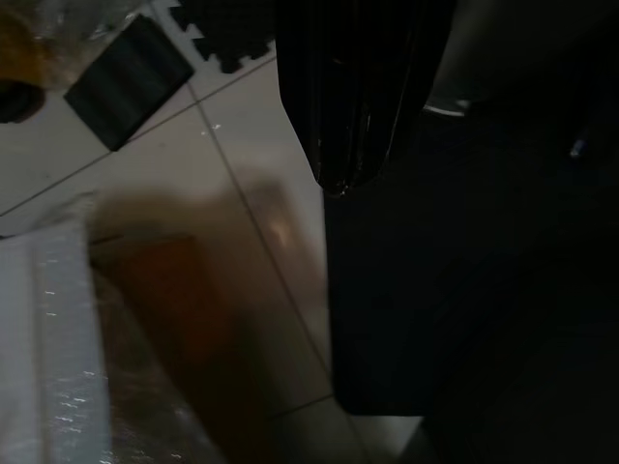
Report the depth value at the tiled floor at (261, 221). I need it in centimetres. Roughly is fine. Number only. 64
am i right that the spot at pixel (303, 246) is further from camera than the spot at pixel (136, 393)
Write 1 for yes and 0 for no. 1
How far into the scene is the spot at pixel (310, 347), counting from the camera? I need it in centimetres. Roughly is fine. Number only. 67
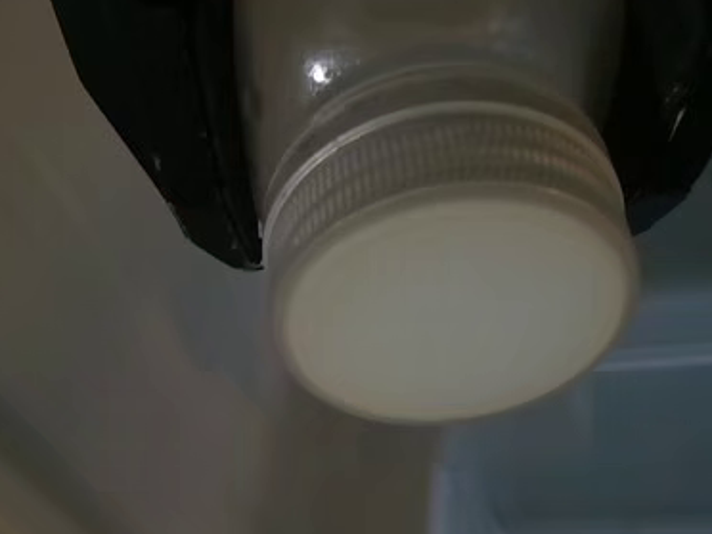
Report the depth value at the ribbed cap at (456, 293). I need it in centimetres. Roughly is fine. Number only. 7
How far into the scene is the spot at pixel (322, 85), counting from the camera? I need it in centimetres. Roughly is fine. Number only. 8
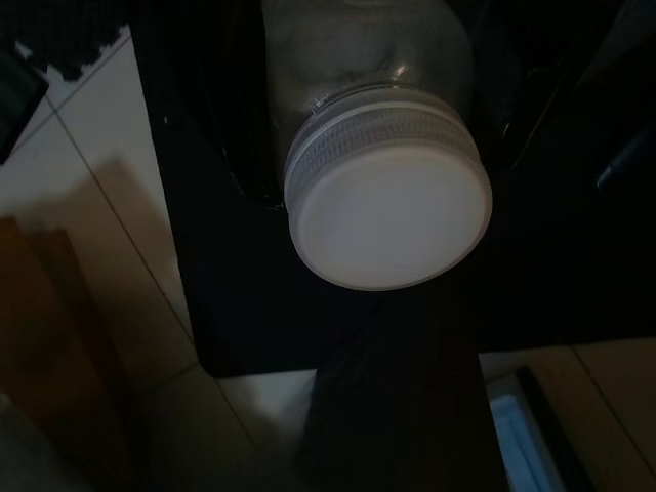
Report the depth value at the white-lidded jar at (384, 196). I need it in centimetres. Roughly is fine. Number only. 6
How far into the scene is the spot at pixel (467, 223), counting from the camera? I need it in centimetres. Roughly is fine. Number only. 7
